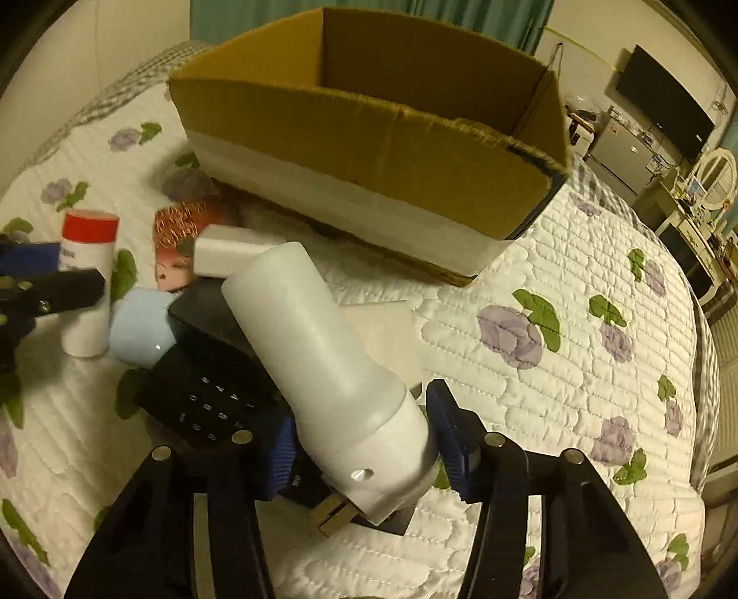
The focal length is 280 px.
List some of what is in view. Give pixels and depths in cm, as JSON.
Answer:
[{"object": "white plastic cylinder", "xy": [323, 364], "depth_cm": 8.4}, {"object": "black remote", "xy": [208, 396], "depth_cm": 11.5}]

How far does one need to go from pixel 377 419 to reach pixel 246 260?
0.107 meters

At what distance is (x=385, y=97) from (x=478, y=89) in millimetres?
96

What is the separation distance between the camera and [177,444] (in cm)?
10.8

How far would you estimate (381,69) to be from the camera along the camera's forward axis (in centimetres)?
20.1

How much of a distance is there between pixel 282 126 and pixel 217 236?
2.72 inches

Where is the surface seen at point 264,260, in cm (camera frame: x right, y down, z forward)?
(-3.2, -1.5, 8.1)

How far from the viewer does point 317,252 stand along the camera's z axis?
17.8cm

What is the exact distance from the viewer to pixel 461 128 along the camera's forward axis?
78mm

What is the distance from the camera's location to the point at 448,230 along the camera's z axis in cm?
12.5

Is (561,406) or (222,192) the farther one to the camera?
(222,192)

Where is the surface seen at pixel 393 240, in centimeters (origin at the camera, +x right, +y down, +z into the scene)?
(1.3, -3.7, 14.8)

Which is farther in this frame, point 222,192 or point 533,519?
point 222,192

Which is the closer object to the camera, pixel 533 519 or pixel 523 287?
pixel 533 519

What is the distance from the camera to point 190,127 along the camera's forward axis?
0.122 m

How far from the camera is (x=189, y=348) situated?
0.125 metres

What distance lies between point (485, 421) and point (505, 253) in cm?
12.6

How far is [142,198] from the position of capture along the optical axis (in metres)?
0.166
